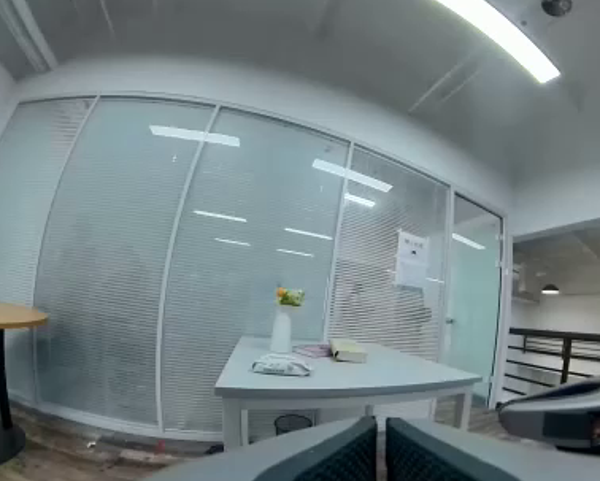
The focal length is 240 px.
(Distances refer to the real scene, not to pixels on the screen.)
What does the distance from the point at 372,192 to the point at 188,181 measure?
1.40 meters

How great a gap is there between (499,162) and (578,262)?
217.4 cm

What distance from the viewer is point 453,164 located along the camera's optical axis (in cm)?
228.9

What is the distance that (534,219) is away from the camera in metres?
2.03

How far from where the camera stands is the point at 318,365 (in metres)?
0.90

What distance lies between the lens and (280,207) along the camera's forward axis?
183.0 cm

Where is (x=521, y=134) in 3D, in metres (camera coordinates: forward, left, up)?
(2.440, -2.886, 1.745)

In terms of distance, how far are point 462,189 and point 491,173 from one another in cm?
71.9

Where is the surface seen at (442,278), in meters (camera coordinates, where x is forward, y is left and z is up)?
(1.927, -1.292, -0.312)

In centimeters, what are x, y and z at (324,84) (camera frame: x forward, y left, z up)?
(221.0, -14.9, 147.4)

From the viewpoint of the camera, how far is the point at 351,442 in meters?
0.07

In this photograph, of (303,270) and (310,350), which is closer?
(310,350)

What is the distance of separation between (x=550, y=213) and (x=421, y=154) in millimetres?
1702

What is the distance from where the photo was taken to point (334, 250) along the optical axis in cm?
180.8

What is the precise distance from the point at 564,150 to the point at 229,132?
3.61m

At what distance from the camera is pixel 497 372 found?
1781 millimetres

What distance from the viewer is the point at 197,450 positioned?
1.25 metres

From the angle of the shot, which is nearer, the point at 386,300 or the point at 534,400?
the point at 534,400

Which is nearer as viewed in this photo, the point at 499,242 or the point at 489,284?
the point at 489,284

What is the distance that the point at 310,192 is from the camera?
189.3 cm

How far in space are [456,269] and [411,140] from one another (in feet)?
4.56

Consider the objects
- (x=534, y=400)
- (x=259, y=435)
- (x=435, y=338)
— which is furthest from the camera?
(x=435, y=338)

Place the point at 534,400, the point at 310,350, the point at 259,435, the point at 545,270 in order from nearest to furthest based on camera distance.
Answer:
the point at 534,400 < the point at 310,350 < the point at 259,435 < the point at 545,270
